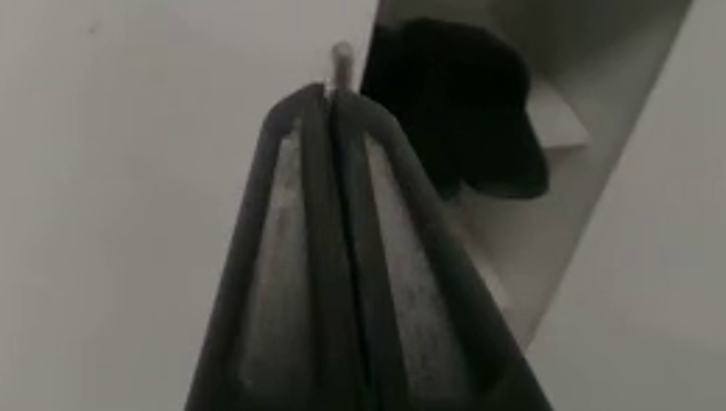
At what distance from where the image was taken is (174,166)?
53.5 cm

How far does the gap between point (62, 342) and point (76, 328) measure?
0.015 meters

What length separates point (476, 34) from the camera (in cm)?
77.9

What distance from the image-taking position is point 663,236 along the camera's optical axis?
722 millimetres

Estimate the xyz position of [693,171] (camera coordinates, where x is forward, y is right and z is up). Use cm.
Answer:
(68.1, 23.1, 2.5)

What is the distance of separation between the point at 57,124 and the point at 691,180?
0.448 m

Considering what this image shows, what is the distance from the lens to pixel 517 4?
85.4 cm

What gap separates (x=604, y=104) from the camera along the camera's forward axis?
29.14 inches

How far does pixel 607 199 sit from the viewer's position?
2.413ft

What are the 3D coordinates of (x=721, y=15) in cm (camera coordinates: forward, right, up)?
(61.2, 22.8, 12.3)

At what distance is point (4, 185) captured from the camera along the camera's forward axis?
493 millimetres

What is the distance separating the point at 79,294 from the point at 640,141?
16.35 inches

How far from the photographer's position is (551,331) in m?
0.846

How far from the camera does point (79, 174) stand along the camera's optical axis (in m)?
0.511

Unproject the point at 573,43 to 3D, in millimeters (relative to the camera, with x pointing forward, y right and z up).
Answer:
(776, 171, 135)

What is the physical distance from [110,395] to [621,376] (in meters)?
0.431
